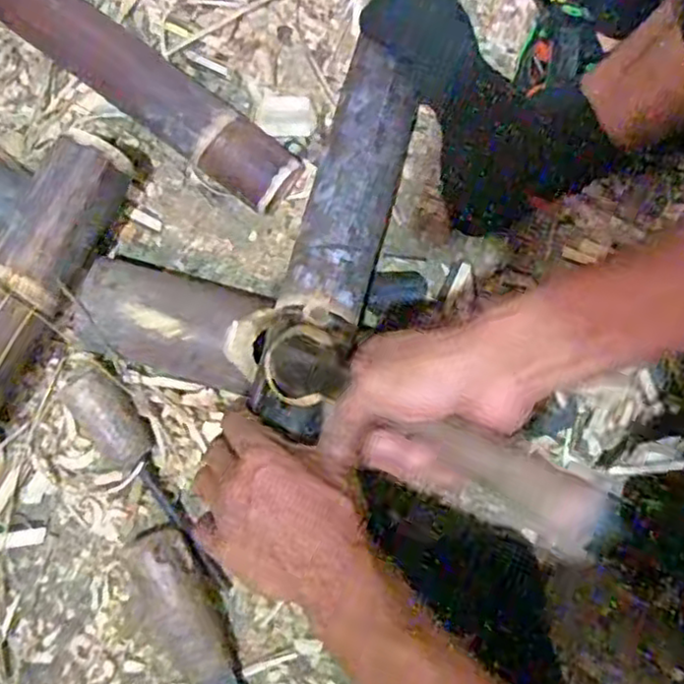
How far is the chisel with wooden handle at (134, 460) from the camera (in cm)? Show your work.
Edge pixels: (70, 360), (220, 585)
Real span: about 22.1 cm
Span in pixels = sqrt((220 - 70)^2 + (585 - 360)^2) = 270 px
Focal length: about 690 px
Depth = focal length * real span / span in pixels = 690 * 22.1 / 270 = 56.5 cm
